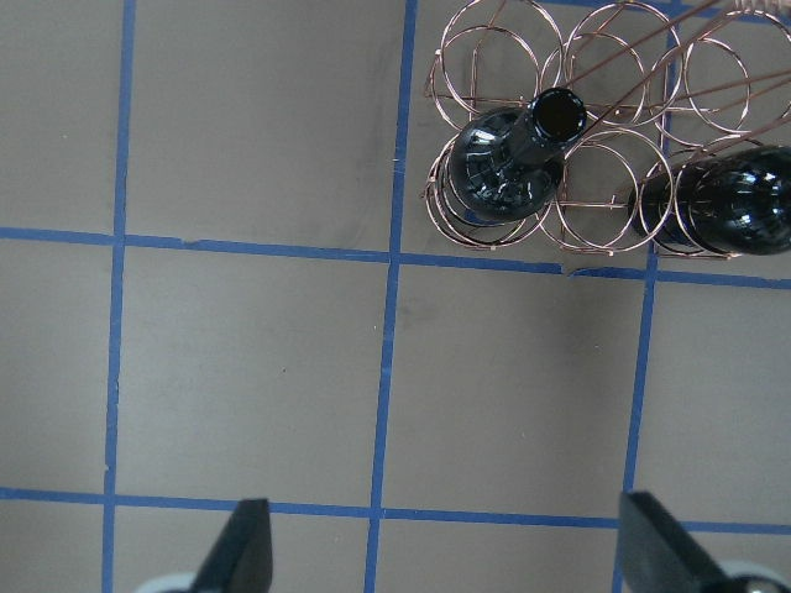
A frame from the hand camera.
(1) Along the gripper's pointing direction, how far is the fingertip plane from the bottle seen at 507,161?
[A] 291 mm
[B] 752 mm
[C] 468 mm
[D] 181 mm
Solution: [D] 181 mm
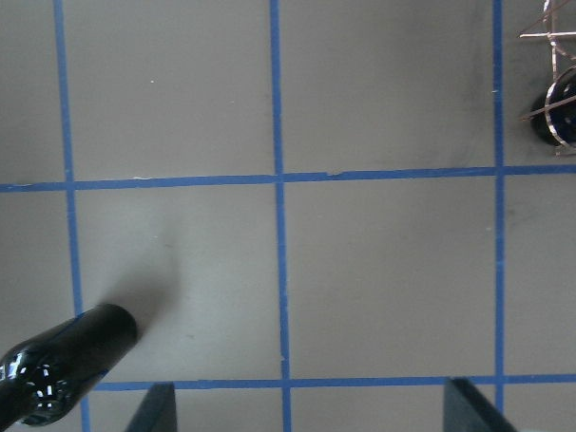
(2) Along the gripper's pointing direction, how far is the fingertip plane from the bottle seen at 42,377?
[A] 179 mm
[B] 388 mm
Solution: [A] 179 mm
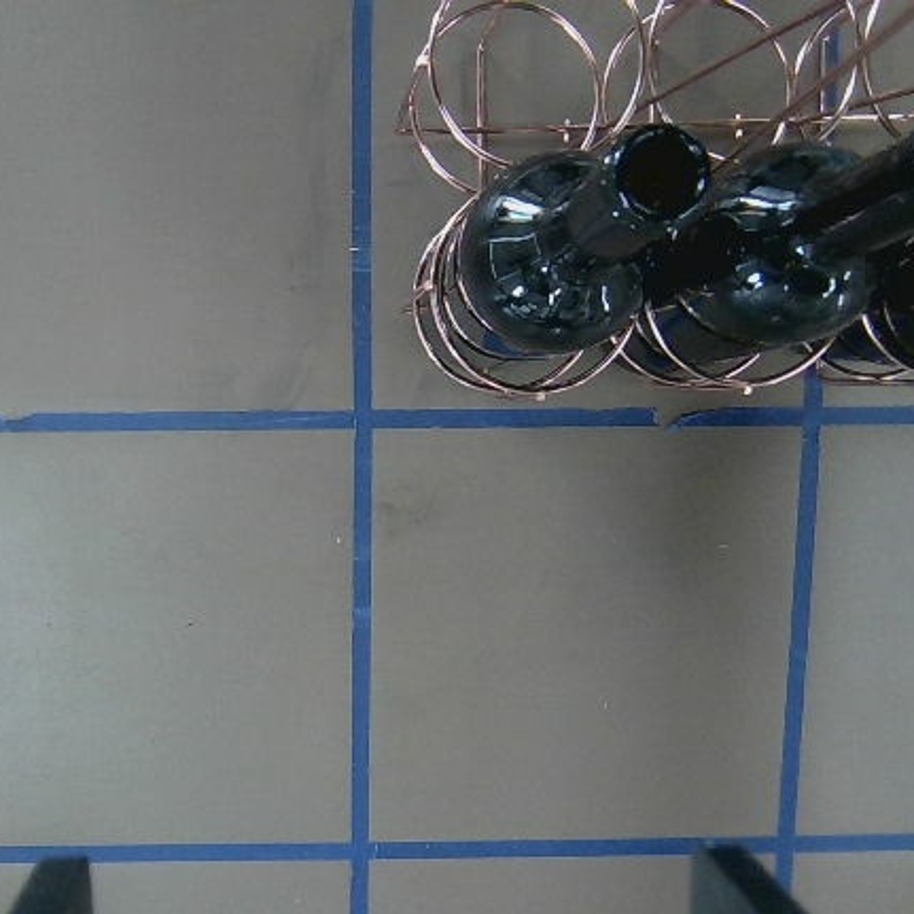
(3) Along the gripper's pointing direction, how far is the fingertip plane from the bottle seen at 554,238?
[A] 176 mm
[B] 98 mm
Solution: [A] 176 mm
